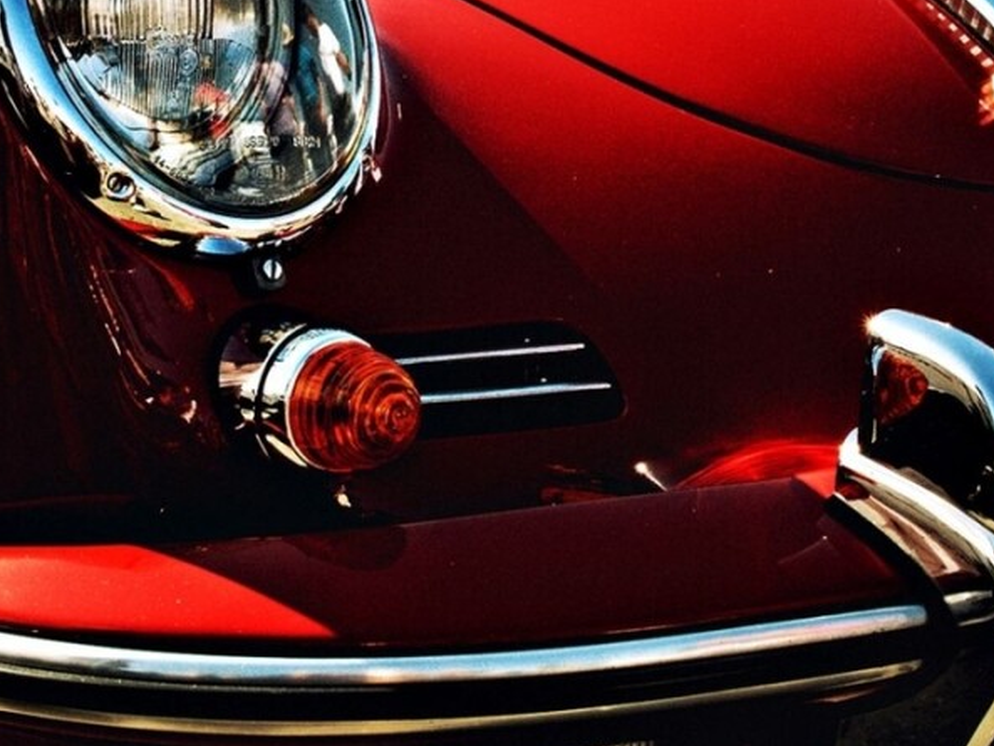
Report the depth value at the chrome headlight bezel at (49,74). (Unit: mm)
1232 mm
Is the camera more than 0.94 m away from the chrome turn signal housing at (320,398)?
yes
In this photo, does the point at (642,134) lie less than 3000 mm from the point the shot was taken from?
yes
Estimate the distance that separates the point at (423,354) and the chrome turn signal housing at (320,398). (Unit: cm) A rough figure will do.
8 cm
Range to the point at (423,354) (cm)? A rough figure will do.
132 cm
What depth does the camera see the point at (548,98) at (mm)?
1407 mm
